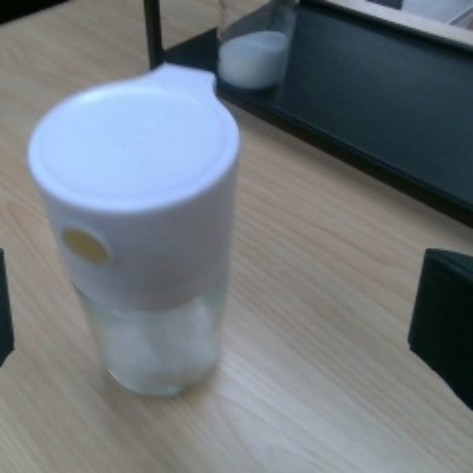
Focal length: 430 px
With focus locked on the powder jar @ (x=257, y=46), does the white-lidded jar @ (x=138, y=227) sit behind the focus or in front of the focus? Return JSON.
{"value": "in front of the focus"}
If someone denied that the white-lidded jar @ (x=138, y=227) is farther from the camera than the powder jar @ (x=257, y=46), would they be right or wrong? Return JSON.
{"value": "right"}
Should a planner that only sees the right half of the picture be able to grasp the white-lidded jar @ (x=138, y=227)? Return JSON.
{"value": "no"}
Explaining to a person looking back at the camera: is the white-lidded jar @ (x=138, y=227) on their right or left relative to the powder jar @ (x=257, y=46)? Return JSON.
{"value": "right"}
